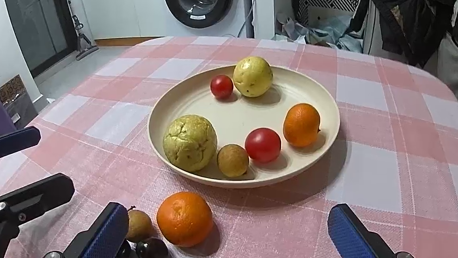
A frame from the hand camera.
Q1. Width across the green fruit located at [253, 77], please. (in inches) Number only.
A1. 1.8

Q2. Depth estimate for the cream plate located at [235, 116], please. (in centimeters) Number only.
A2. 26.9

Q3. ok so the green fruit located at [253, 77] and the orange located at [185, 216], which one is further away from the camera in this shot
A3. green fruit

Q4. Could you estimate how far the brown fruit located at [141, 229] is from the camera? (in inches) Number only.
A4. 6.2

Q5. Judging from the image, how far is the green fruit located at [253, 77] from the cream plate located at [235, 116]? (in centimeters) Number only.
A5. 4.9

